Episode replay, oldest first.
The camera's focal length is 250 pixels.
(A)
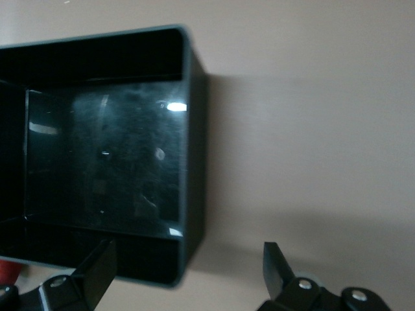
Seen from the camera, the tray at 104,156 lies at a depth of three hundred seventy millimetres.
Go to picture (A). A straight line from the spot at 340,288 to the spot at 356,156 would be one hundred fifty-five millimetres long.
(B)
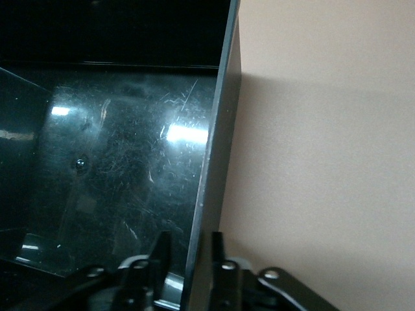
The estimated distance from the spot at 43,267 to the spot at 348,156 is three hundred thirteen millimetres.
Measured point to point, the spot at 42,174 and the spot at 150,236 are one hundred forty-seven millimetres apart.
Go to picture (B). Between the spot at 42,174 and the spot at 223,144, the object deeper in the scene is the spot at 42,174.
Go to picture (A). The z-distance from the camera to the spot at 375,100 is two hundred eighty-four millimetres.
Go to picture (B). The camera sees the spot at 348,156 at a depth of two hundred eleven millimetres.
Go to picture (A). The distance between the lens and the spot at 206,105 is three hundred thirty-four millimetres.
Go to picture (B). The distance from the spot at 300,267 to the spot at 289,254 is thirteen millimetres.
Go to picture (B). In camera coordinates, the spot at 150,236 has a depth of two hundred thirty-four millimetres.
